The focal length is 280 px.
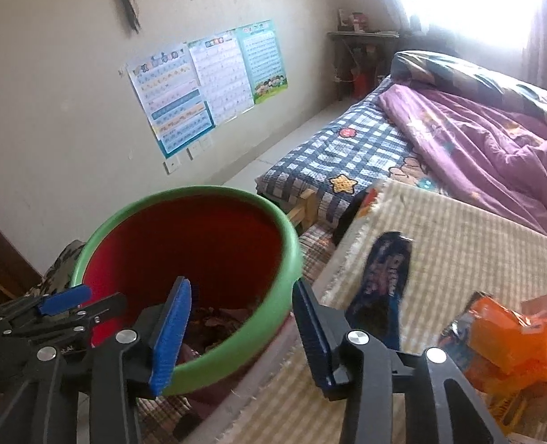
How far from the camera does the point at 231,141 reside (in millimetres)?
1786

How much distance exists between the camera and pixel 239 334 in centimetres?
17.2

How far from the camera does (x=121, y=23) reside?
0.93m

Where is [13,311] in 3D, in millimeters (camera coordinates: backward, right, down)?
(-137, -205, 75)

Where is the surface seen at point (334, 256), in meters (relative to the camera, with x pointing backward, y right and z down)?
(-0.288, 0.065, 0.037)

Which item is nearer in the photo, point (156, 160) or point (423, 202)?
point (423, 202)

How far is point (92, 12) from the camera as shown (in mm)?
787

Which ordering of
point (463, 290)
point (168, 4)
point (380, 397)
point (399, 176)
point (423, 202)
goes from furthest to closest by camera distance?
point (168, 4), point (399, 176), point (423, 202), point (463, 290), point (380, 397)

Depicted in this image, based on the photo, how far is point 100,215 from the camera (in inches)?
49.54

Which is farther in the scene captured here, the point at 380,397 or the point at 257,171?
the point at 257,171

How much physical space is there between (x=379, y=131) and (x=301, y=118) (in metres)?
1.30

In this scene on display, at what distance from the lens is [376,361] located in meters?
0.07

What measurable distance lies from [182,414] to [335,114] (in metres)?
2.46

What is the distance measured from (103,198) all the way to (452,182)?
1.56m

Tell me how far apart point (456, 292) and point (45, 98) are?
145.8cm

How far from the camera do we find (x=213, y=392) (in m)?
0.20

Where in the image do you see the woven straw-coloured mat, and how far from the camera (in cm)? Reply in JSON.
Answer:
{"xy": [464, 238], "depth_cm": 26.6}

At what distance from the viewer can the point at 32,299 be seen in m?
0.17
